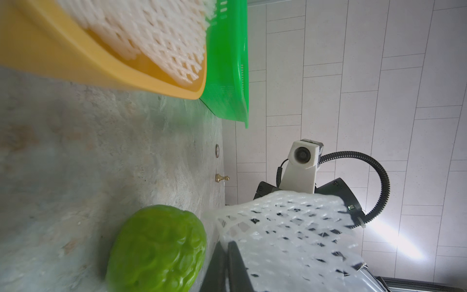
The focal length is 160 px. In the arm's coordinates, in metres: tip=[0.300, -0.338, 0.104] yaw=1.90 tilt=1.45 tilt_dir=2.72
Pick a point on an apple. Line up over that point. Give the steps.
Apple: at (156, 247)
Where the gripper would land: (92, 242)
Gap right in the picture ≈ 0.007 m
Gap up in the picture ≈ -0.002 m
Picture right, in the arm's axes = (cos(yaw), sin(yaw)) = (cos(1.90), sin(1.90)) = (-0.323, 0.946)
Picture up, in the arm's axes = (-sin(yaw), cos(yaw)) = (-0.946, -0.323)
Move = gap right × picture right + gap up × picture up = 0.007 × (-0.323, 0.946) + (-0.002) × (-0.946, -0.323) = (0.000, 0.007) m
Goal = tip + move = (0.300, -0.338) + (0.000, 0.007) = (0.300, -0.331) m
Distance to move = √(0.000² + 0.007²) = 0.007 m
Lined up before moving (within 0.02 m)? 0.007 < 0.02, so yes
